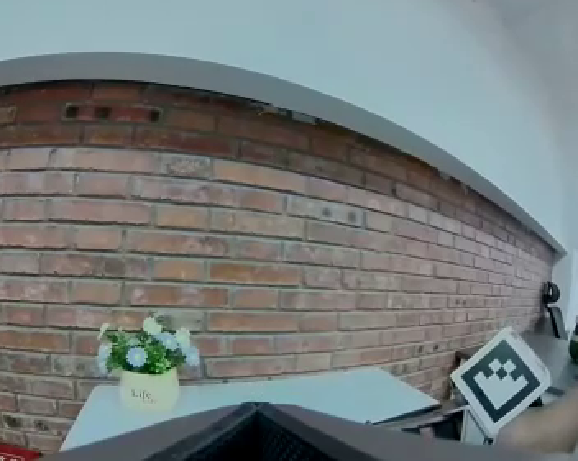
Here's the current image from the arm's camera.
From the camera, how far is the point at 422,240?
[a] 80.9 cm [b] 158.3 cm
[a] 80.9 cm

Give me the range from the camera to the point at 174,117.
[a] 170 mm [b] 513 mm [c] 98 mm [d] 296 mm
[b] 513 mm

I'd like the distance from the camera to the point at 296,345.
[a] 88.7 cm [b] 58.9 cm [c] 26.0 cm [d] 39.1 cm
[b] 58.9 cm

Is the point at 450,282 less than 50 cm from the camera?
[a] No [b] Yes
[a] No

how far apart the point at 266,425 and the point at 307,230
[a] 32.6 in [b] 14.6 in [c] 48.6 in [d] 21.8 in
[d] 21.8 in

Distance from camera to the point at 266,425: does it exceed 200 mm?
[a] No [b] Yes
[a] No

